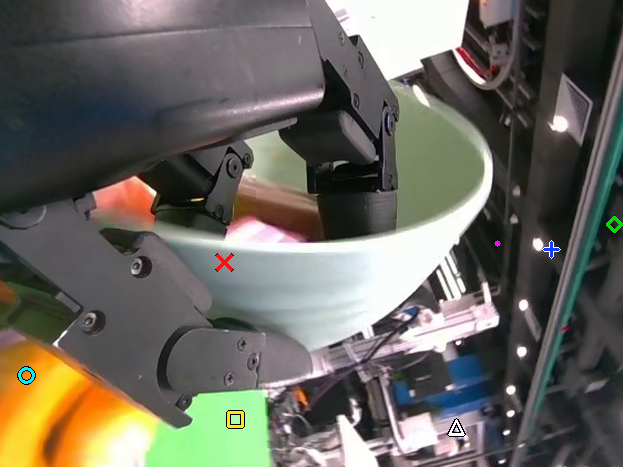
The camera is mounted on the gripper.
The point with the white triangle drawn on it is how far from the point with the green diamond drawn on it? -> 381 cm.
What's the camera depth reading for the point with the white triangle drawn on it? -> 623 cm.
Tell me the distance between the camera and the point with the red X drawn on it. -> 12 cm.
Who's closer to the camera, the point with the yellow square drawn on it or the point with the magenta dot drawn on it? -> The point with the yellow square drawn on it.
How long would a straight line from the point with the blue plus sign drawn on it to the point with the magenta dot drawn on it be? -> 147 cm.
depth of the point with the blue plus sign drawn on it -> 458 cm.
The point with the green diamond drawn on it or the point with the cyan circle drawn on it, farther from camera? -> The point with the green diamond drawn on it.
